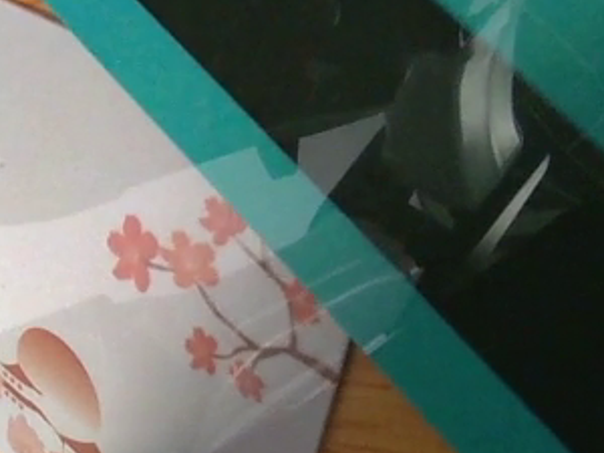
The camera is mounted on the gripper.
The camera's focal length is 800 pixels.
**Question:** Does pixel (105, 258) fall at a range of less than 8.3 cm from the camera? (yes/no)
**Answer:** yes

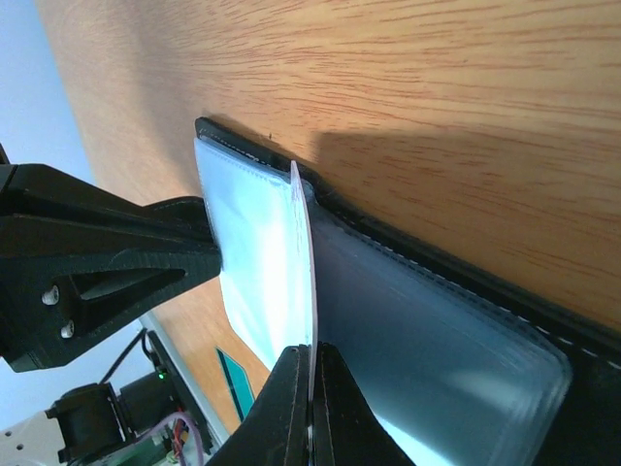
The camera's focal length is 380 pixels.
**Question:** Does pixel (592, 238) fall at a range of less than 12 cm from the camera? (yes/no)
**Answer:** yes

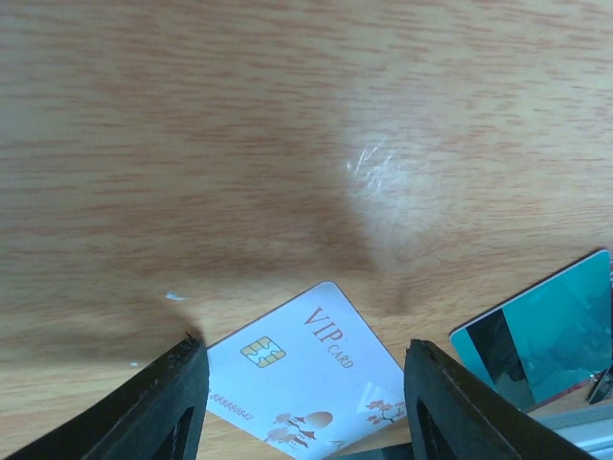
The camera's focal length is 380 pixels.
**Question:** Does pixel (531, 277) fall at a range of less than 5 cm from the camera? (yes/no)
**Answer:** no

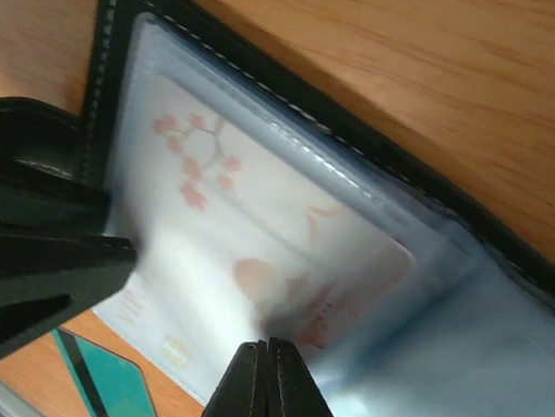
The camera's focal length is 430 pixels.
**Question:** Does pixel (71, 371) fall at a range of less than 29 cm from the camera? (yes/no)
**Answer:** yes

